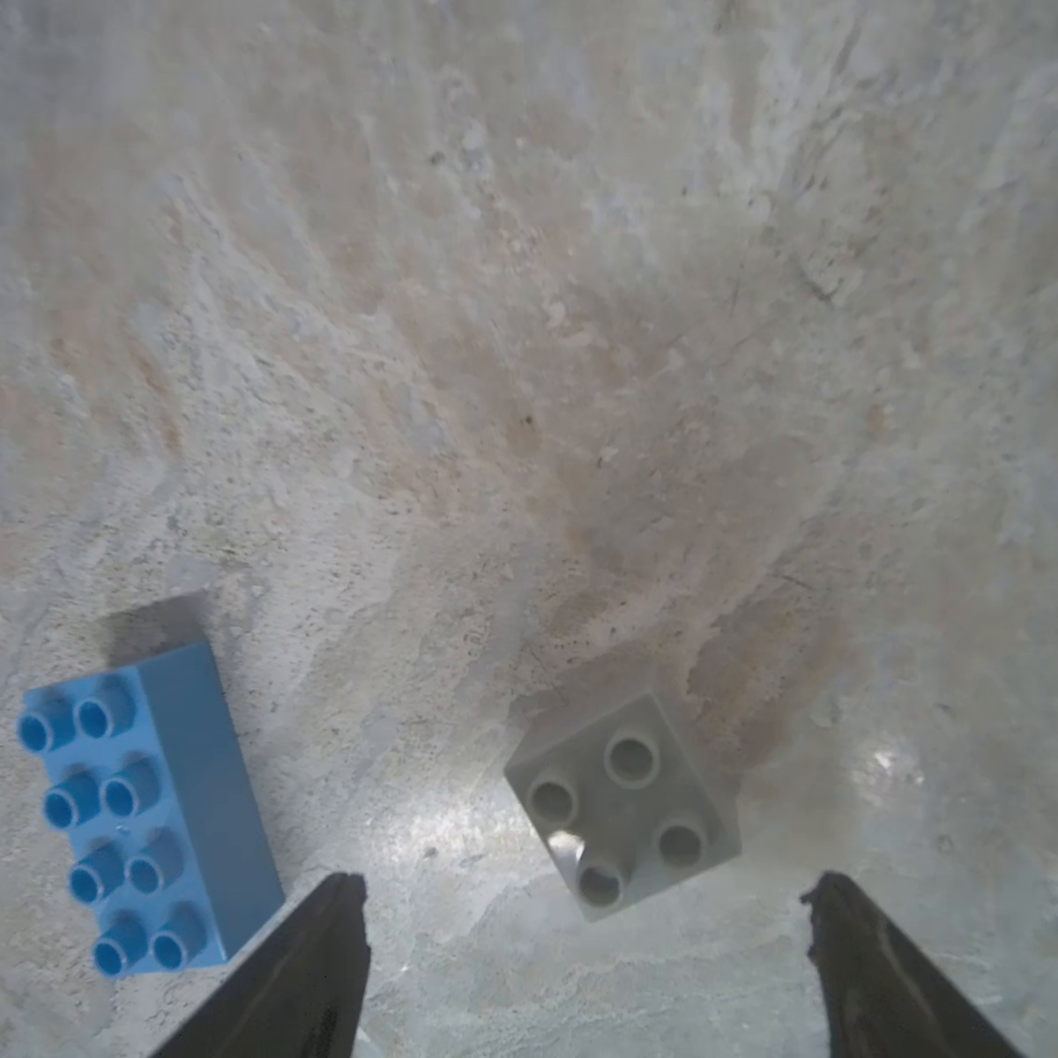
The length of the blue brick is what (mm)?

61 mm

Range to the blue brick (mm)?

125 mm

